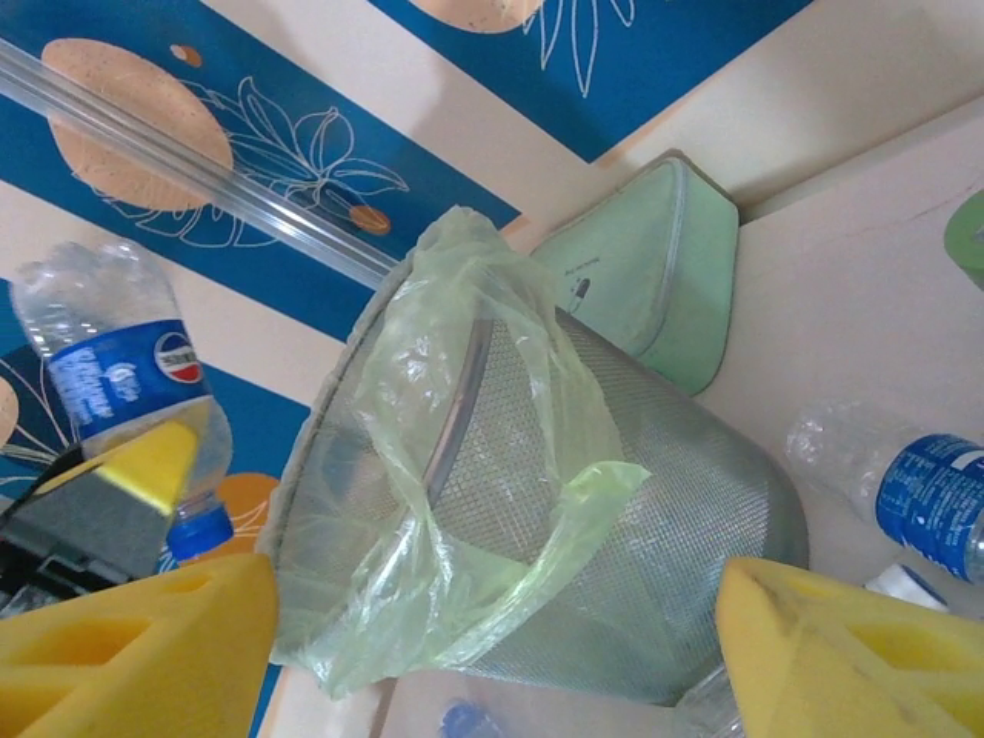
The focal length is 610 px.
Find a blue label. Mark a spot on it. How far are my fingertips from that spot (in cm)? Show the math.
Where the fingertips would meet: at (497, 585), depth ≈ 9.4 cm
Blue label: at (930, 495), depth ≈ 28.7 cm
Ahead = object depth - fingertip depth = 28.7 - 9.4 = 19.3 cm
Right of the fingertips ≈ 21.1 cm
Down from the fingertips ≈ 2.7 cm
Straight-line distance = sqrt(ahead^2 + right^2 + down^2) = sqrt(19.3^2 + 21.1^2 + 2.7^2) = 28.7 cm
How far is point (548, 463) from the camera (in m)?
0.268
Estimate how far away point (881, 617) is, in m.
0.071
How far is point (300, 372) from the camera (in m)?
0.840
